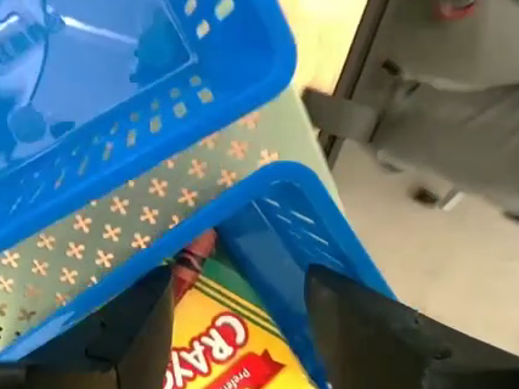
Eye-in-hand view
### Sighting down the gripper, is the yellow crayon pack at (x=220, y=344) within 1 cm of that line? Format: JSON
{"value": false}

